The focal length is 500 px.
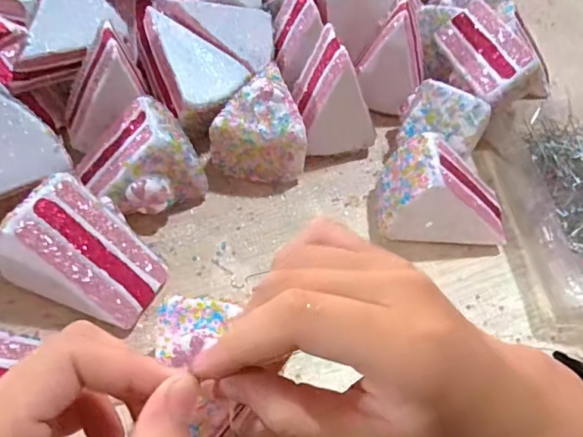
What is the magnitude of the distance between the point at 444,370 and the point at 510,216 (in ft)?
0.812

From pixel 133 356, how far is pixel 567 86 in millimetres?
485

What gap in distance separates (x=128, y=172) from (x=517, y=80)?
292mm

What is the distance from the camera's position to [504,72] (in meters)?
0.382

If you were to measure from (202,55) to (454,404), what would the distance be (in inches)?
11.73

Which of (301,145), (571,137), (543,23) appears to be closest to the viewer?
(301,145)

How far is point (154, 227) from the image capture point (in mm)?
339

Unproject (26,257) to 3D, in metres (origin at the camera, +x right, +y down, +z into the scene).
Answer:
(-0.141, 0.021, 0.266)

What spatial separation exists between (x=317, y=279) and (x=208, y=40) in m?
0.262

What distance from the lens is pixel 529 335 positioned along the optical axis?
1.024 ft

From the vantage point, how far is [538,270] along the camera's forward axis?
1.106 ft

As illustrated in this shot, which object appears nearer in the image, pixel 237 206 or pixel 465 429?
pixel 465 429

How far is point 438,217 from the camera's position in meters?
0.323

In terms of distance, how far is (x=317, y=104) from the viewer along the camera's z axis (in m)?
0.353

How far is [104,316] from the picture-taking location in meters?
0.281

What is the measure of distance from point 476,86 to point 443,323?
28.6 centimetres

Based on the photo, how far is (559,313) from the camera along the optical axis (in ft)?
1.057

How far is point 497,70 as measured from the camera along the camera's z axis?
38.5 cm

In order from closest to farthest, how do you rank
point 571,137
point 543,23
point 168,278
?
point 168,278, point 571,137, point 543,23

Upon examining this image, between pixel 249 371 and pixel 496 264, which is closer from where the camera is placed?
pixel 249 371

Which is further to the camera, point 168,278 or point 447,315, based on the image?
point 168,278

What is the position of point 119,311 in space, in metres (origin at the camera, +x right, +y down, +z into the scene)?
(-0.098, 0.053, 0.284)

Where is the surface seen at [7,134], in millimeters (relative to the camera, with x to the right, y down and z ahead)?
(-174, -51, 305)
